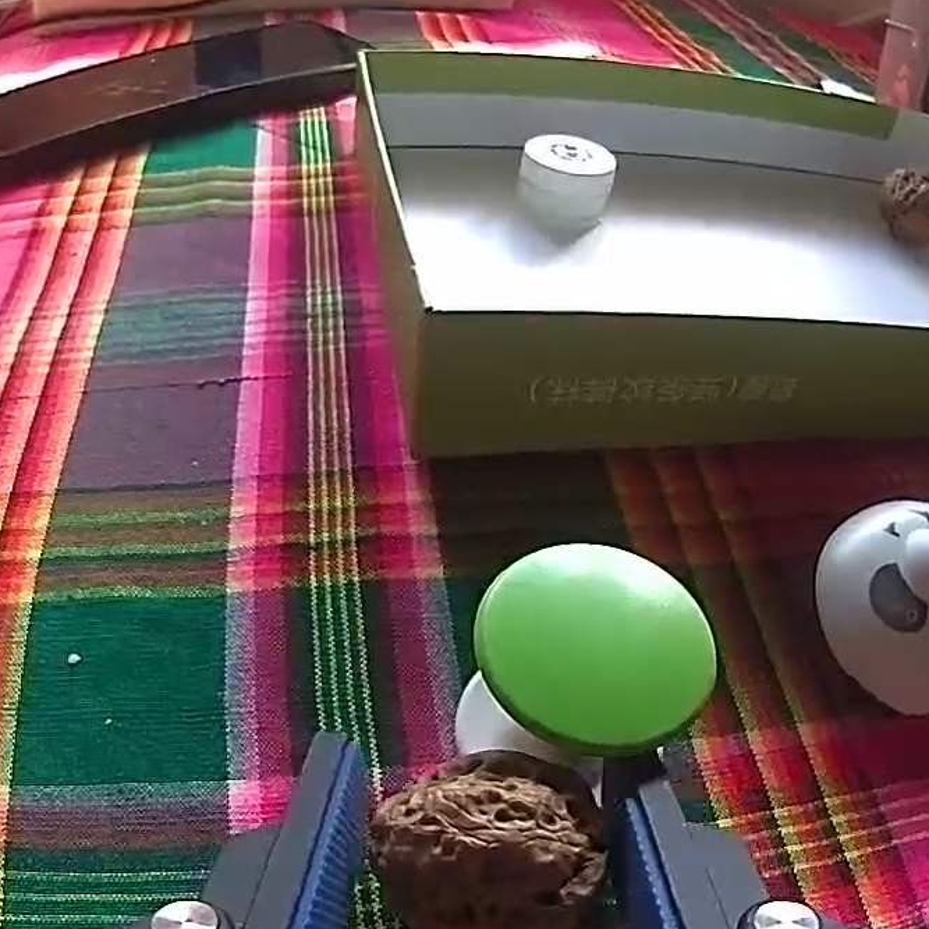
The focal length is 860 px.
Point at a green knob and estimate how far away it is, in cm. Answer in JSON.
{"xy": [592, 648], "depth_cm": 11.2}
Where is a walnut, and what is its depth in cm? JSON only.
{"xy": [492, 848], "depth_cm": 9.7}
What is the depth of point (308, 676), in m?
0.139
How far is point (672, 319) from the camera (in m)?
0.151
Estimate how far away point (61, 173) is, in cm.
23.7
